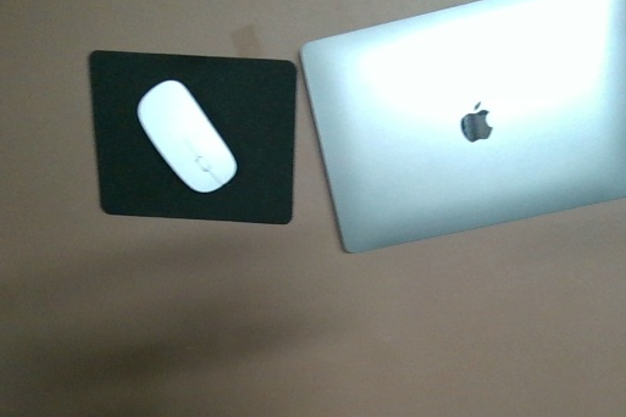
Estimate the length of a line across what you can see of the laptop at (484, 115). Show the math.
Actual size ≈ 21.2 cm
Edges: (460, 6), (509, 221)
Apparent size = √((509 − 460)² + (221 − 6)²) = 221 px
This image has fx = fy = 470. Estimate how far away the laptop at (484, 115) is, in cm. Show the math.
Distance = focal length × actual size / apparent size = 470 × 21.2 / 221 = 45.1 cm
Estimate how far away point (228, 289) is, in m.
0.53
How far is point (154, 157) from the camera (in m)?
0.49
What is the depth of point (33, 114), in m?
0.48
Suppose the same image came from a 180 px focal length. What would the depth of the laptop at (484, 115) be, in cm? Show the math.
Distance = focal length × actual size / apparent size = 180 × 21.2 / 221 = 17.3 cm
